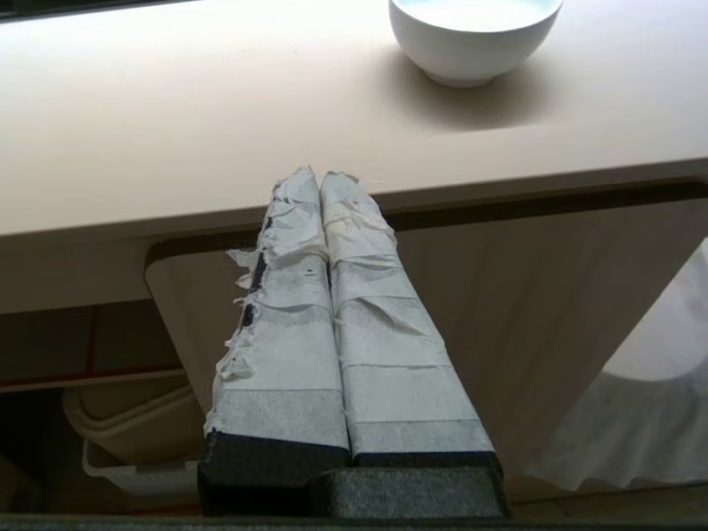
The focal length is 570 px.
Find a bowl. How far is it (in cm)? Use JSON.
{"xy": [476, 0], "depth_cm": 42.5}
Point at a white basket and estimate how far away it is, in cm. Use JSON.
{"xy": [164, 480], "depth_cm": 91.6}
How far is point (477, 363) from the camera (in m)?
0.530
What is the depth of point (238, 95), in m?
0.425
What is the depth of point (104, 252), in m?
0.377
